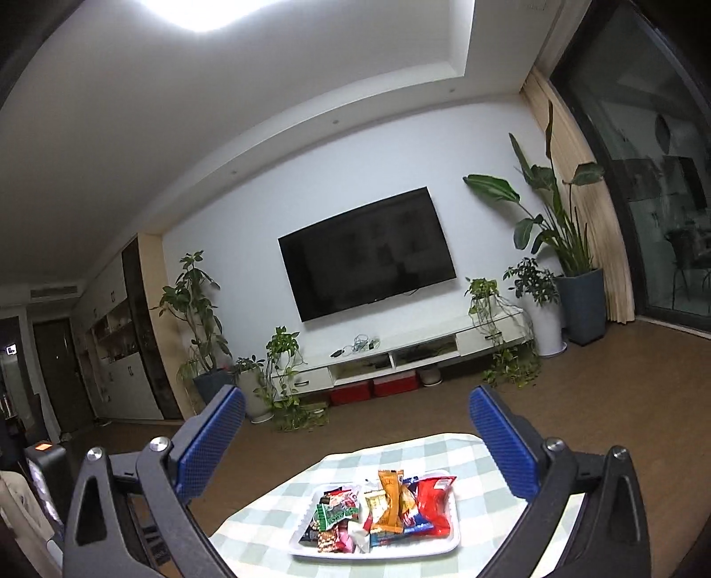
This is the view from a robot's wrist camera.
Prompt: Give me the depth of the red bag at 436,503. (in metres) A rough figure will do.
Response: 0.3 m

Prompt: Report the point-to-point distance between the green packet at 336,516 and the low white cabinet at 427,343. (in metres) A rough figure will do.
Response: 1.7 m

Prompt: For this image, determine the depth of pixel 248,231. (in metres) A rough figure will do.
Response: 2.4 m

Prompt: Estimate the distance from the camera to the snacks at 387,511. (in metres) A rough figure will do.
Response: 0.3 m

